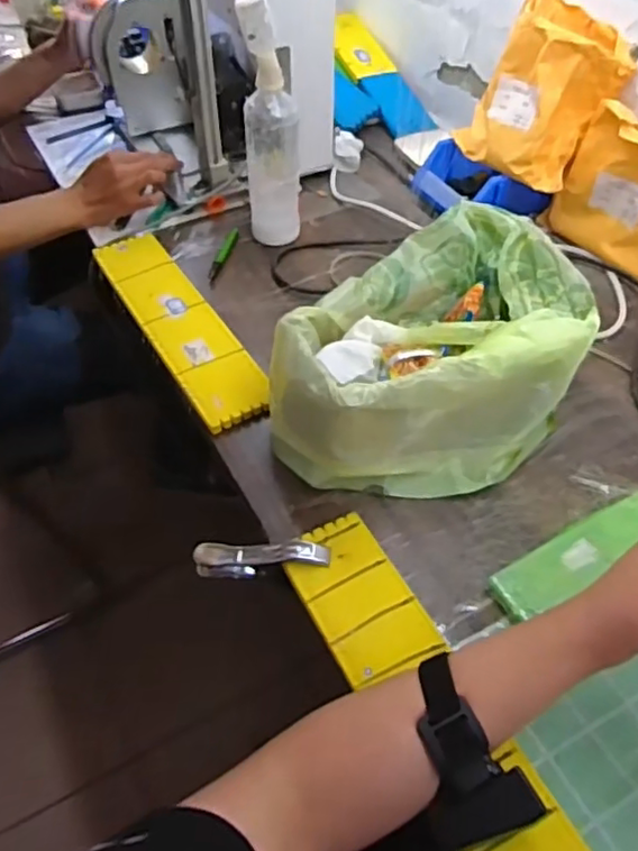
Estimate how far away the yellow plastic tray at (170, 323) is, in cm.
78.5
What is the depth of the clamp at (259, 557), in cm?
59.1
